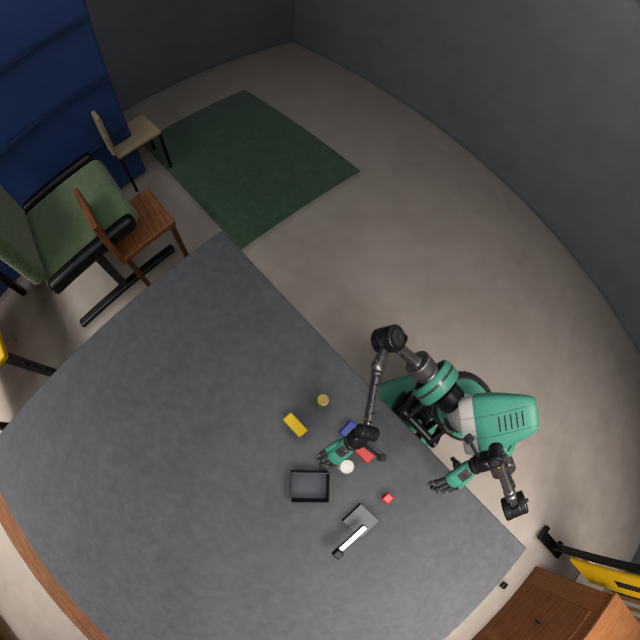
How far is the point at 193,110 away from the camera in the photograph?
2974 millimetres

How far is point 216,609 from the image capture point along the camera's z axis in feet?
3.440

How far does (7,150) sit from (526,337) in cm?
452.3

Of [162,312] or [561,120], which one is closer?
[162,312]

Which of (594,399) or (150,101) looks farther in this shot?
(150,101)

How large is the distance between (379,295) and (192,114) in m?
2.870

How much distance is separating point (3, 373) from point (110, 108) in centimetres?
244.7

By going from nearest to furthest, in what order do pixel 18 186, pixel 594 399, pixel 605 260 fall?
pixel 18 186 < pixel 594 399 < pixel 605 260

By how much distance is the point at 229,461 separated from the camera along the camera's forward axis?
1308 millimetres

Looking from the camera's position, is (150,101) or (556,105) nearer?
(556,105)

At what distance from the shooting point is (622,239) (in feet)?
7.454

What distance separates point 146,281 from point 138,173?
1261 mm

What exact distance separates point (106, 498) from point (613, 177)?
4570 millimetres

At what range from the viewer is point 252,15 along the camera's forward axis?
2.900m

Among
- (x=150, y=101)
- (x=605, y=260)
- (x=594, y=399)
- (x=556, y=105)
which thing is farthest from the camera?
(x=150, y=101)

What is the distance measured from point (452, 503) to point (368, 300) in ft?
5.144

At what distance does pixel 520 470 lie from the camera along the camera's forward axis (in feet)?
7.040

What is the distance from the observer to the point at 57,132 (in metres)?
1.560

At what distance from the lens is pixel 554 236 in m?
3.012

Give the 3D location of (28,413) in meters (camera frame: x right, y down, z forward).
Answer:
(-1.597, 0.512, 1.203)

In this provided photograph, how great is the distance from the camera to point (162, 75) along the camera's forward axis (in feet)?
9.505

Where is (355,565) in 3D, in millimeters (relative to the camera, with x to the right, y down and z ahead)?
(167, 1153, 1205)

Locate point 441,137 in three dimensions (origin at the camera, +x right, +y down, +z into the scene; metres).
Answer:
(1.454, -2.184, 3.250)
